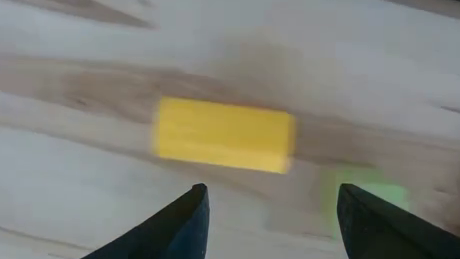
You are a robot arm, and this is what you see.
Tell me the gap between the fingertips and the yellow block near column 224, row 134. approx. 45 mm
